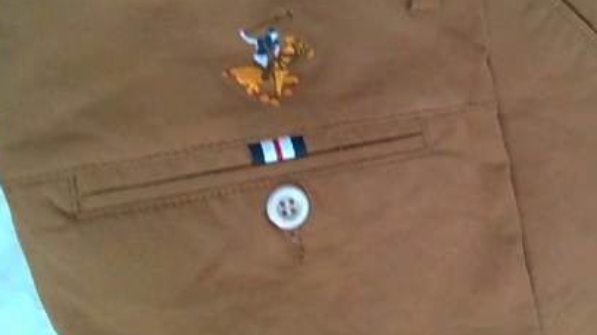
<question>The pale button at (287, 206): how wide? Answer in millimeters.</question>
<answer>Approximately 15 mm.</answer>
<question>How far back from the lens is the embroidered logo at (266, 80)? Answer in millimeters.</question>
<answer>Approximately 197 mm.</answer>
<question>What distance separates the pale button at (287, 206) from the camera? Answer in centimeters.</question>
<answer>Approximately 19.8 cm.</answer>
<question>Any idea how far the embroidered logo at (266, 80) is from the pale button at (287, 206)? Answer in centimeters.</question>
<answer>Approximately 4.4 cm.</answer>
